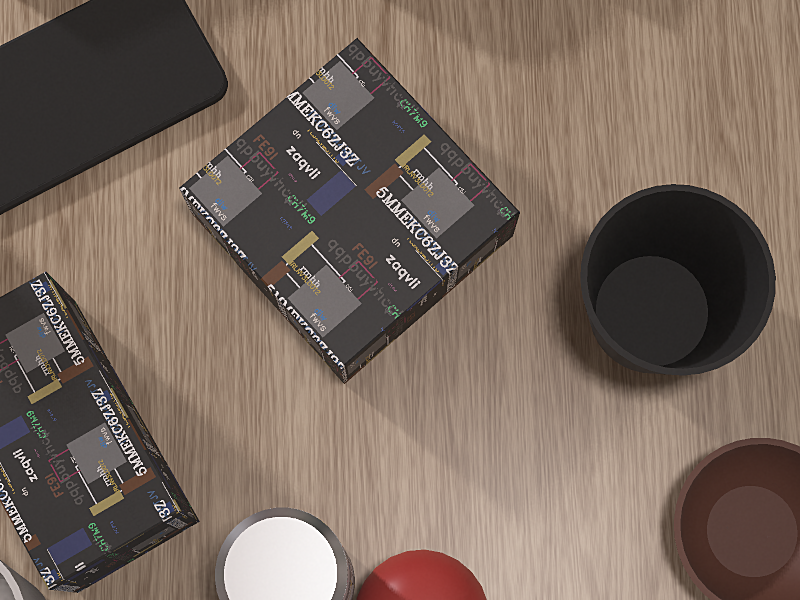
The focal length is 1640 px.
Between the surface at (338, 263) and the surface at (303, 572), the one more in the foreground is the surface at (303, 572).
By my estimate, the box at pixel (75, 447) is 724 mm from the camera.
As the crow flies, the box at pixel (75, 447) to the cup at pixel (677, 281) is 302 mm.
